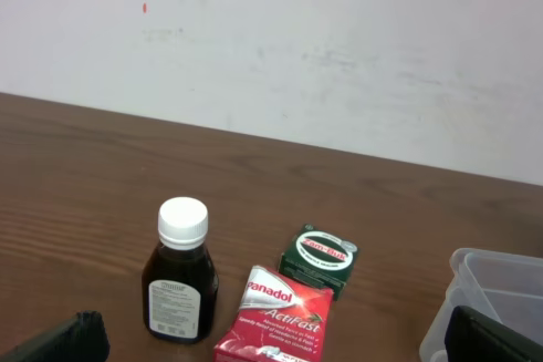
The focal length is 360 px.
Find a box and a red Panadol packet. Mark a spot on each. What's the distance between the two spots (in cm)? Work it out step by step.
Box: at (317, 259), depth ≈ 33.2 cm
Red Panadol packet: at (269, 349), depth ≈ 23.6 cm
Offset across the image ≈ 6.3 cm
Depth offset = 33.2 - 23.6 = 9.6 cm
Distance = sqrt(offset across the image^2 + depth offset^2) = sqrt(6.3^2 + 9.6^2) = 11.5 cm
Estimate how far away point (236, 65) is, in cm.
55.4
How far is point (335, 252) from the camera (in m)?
0.343
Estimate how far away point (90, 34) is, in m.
0.541
